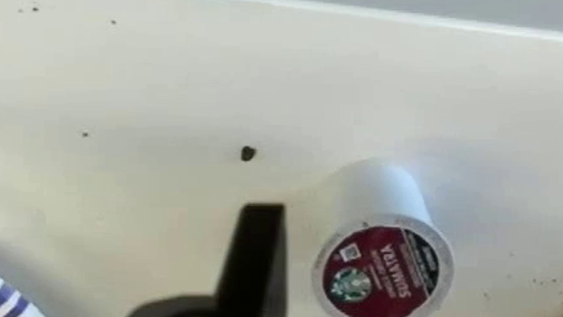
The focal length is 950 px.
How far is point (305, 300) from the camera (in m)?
0.381
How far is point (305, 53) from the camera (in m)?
0.326
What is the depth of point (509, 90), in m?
0.339
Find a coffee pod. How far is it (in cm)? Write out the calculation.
Position in the image: (384, 269)
Opposite edges: (311, 280), (429, 219)
Size in pixels = sqrt((429 - 311)^2 + (280 - 219)^2) = 133 px
True size: about 4.5 cm
Depth = focal length * true size / size in pixels = 950 * 4.5 / 133 = 32.1 cm
